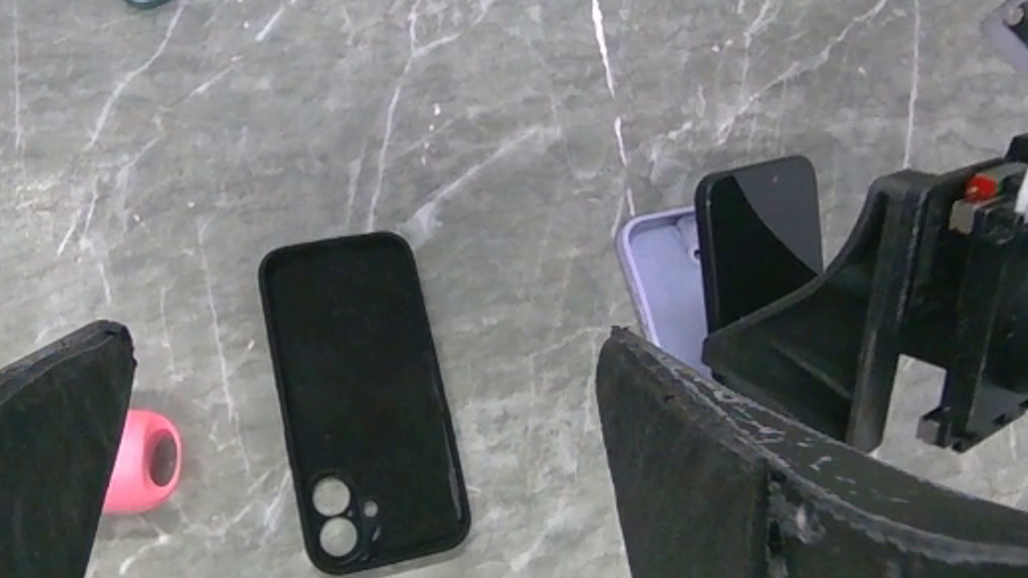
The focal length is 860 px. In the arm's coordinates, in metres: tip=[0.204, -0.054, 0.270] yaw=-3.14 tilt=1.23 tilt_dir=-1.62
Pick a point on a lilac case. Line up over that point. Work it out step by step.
Lilac case: pixel (659, 237)
Spot straight below the gripper: (287, 462)
Gap right in the picture ≈ 0.189 m
Gap up in the picture ≈ 0.121 m
Picture right, in the arm's axes = (cos(yaw), sin(yaw)) = (cos(-3.14), sin(-3.14)) = (-1.000, -0.002)
Picture up, in the arm's axes = (-sin(yaw), cos(yaw)) = (0.002, -1.000)
Move = gap right × picture right + gap up × picture up = 0.189 × (-1.000, -0.002) + 0.121 × (0.002, -1.000) = (-0.189, -0.121) m
New position = tip + move = (0.204, -0.054) + (-0.189, -0.121) = (0.015, -0.175) m
Distance to move = √((-0.189)² + (-0.121)²) = 0.224 m
Lined up already (within 0.02 m)? 0.224 ≥ 0.02, so no
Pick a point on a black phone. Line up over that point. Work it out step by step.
Black phone: pixel (364, 410)
Spot straight below the gripper: (287, 462)
Gap right in the picture ≈ 0.035 m
Gap up in the picture ≈ 0.025 m
Picture right, in the arm's axes = (cos(yaw), sin(yaw)) = (cos(-3.14), sin(-3.14)) = (-1.000, -0.002)
Picture up, in the arm's axes = (-sin(yaw), cos(yaw)) = (0.002, -1.000)
Move = gap right × picture right + gap up × picture up = 0.035 × (-1.000, -0.002) + 0.025 × (0.002, -1.000) = (-0.035, -0.025) m
New position = tip + move = (0.204, -0.054) + (-0.035, -0.025) = (0.169, -0.079) m
Distance to move = √((-0.035)² + (-0.025)²) = 0.043 m
Lined up already (within 0.02 m)? 0.043 ≥ 0.02, so no
